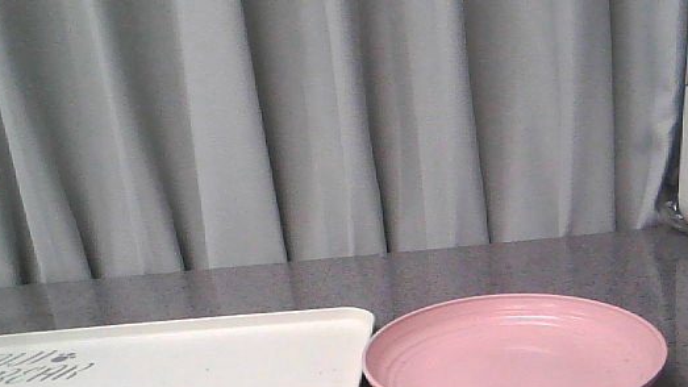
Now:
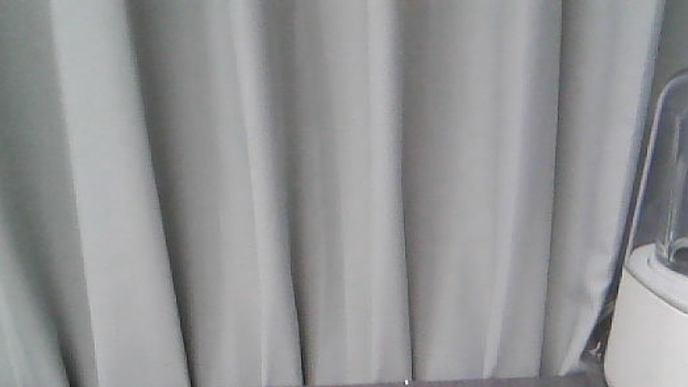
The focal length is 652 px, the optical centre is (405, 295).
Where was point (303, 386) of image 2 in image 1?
[387, 253]
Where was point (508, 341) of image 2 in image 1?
[580, 195]
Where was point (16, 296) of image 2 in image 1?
[137, 174]
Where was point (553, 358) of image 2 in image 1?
[627, 212]
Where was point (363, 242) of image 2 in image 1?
[433, 102]
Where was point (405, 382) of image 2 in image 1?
[482, 244]
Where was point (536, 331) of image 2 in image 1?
[607, 181]
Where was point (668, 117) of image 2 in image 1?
out of view
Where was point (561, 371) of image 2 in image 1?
[637, 225]
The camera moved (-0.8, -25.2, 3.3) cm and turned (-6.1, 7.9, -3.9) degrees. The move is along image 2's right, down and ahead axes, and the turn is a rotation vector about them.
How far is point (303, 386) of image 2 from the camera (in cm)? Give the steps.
Same point in image 1: (387, 253)
Lens distortion: small
With the camera's turn undone = (387, 253) rotated by (6.1, -7.9, 3.9) degrees = (301, 177)
Parallax in y = 177 - 386 = -209 px
Pixels from centre = 177 - 295 = -118 px
Depth = (focal length * move down - pixels from centre * move ahead) / parallax = (652 * (-25.2) - (-118) * 3.3) / (-209) = (-16430.4 - (-389.4)) / (-209) = -16041 / (-209) = 76.8 cm
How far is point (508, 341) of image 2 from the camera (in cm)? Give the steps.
Same point in image 1: (580, 195)
Lens distortion: small
With the camera's turn undone = (580, 195) rotated by (6.1, -7.9, 3.9) degrees = (498, 135)
Parallax in y = 135 - 341 = -206 px
Pixels from centre = 135 - 295 = -160 px
Depth = (focal length * move down - pixels from centre * move ahead) / parallax = (652 * (-25.2) - (-160) * 3.3) / (-206) = (-16430.4 - (-528)) / (-206) = -15902.4 / (-206) = 77.2 cm
